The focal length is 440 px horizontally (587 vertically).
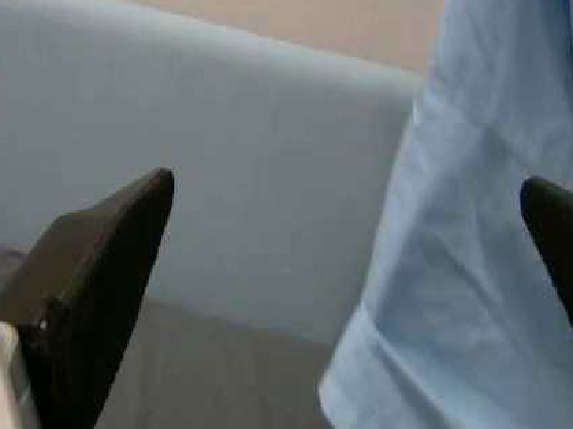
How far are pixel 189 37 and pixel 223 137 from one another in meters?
0.09

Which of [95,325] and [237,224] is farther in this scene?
[237,224]

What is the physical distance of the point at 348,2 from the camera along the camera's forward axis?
0.50 metres

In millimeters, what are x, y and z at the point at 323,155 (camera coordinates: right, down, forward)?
(40, -48, 474)

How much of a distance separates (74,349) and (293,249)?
1.439 ft

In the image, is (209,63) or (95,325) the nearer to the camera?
(95,325)

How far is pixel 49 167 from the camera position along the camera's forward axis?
1.677 ft

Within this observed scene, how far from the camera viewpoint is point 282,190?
491 millimetres

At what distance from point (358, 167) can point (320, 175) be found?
0.04 metres

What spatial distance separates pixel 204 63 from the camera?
0.45 meters

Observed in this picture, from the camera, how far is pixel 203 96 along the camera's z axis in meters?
0.47

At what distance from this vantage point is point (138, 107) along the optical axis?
1.566ft

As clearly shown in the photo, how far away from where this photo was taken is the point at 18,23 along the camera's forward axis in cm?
46.4

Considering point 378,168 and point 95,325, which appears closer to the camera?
point 95,325

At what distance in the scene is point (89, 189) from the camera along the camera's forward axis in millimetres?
517

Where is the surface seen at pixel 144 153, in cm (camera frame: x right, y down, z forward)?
(-15.7, -5.1, 49.6)

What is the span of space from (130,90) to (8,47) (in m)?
0.13

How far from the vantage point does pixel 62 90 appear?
47.9 centimetres

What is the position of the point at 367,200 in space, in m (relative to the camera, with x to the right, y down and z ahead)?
(0.089, -0.012, 0.485)

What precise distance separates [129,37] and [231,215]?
17.7 centimetres

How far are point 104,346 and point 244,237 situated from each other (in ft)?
1.40
